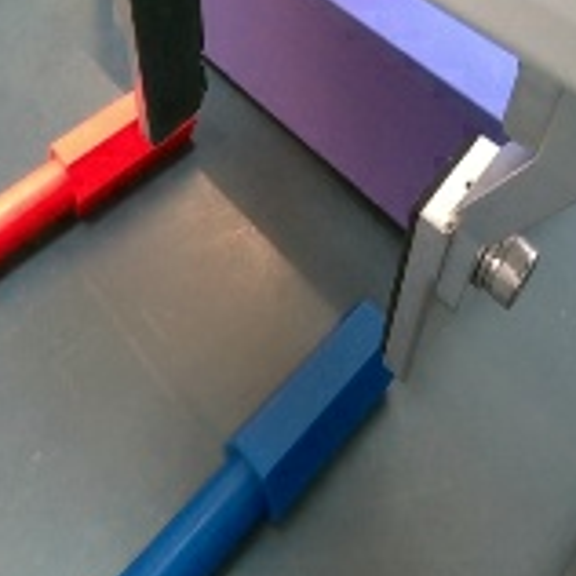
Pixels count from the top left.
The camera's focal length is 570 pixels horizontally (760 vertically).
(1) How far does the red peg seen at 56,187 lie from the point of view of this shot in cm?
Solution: 20.2 centimetres.
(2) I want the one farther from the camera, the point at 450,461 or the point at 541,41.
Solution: It's the point at 450,461.
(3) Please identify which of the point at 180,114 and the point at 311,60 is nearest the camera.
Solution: The point at 180,114 sits closer.
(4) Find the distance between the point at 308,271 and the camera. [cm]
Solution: 20.9 centimetres or so.
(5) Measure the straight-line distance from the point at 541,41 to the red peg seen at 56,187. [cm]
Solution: It's about 17.6 centimetres.
